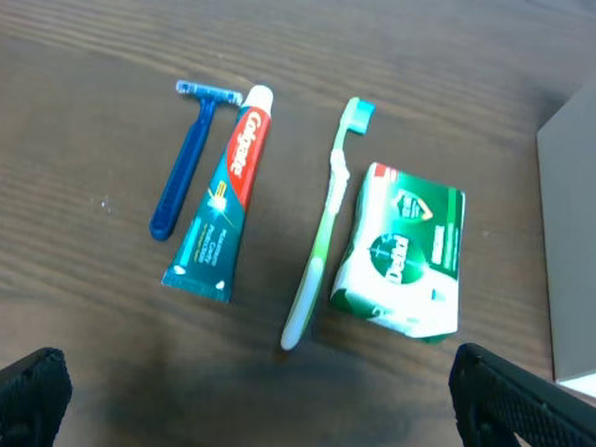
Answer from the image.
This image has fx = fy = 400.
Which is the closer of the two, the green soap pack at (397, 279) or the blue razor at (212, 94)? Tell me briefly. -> The green soap pack.
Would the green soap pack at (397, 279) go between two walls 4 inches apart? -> yes
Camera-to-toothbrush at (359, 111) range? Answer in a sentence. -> It's about 11.0 inches away.
